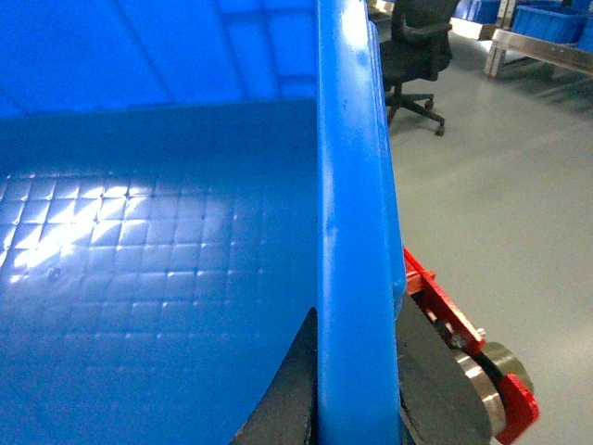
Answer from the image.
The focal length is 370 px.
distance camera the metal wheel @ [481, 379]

roughly 384 millimeters

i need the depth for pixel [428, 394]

roughly 69 millimeters

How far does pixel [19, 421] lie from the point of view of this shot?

roughly 232 millimeters

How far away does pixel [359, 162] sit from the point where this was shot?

roughly 89 millimeters

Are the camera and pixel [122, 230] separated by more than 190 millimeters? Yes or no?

yes

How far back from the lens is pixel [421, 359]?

roughly 359 millimeters

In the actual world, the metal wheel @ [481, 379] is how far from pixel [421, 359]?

roughly 82 millimeters

